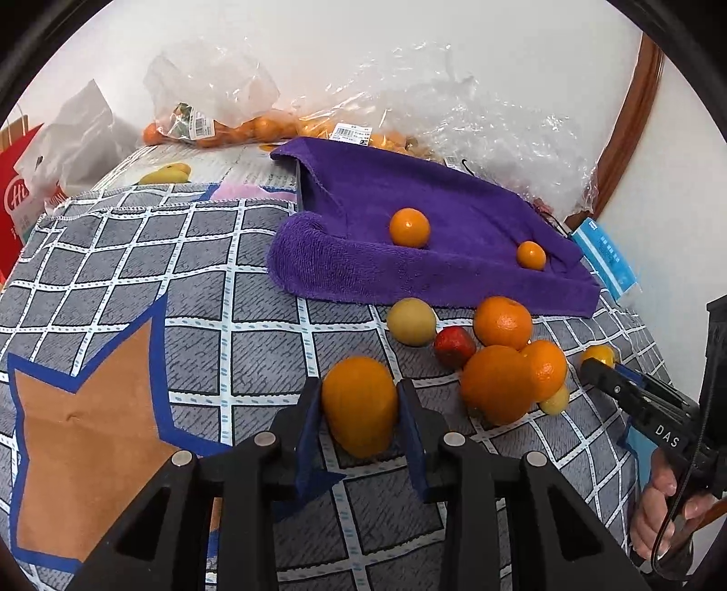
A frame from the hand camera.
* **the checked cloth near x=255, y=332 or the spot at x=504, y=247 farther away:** spot at x=504, y=247
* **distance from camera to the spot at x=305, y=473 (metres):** 0.07
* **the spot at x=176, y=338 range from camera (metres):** 0.12
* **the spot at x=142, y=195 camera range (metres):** 0.18
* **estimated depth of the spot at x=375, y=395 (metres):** 0.10
